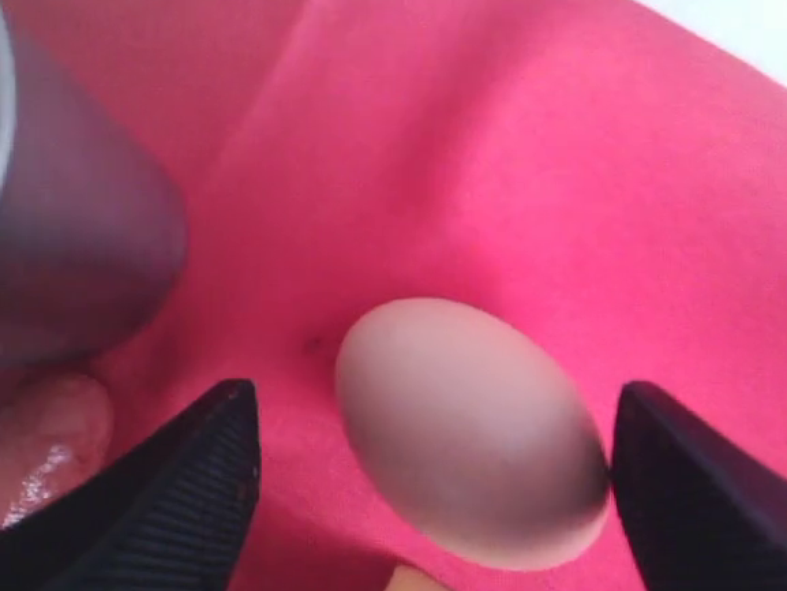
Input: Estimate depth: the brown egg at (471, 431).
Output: Approx. 11.6 cm
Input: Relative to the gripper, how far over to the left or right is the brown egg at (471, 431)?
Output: 0.5 cm right
